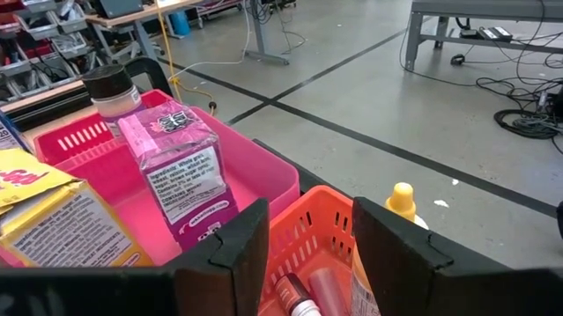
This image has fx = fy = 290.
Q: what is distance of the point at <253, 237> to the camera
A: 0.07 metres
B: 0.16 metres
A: A: 0.07 metres
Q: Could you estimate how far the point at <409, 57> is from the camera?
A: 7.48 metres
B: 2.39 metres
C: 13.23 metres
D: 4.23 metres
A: B: 2.39 metres
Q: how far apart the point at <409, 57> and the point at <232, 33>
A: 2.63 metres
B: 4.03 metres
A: A: 2.63 metres
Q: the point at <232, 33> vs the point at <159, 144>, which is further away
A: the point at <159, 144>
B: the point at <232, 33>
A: B: the point at <232, 33>
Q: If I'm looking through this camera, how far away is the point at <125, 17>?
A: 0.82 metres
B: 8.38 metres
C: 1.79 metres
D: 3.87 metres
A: C: 1.79 metres
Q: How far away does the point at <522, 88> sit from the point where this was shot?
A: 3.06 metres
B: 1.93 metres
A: B: 1.93 metres
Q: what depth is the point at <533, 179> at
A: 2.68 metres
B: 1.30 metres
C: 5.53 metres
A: B: 1.30 metres
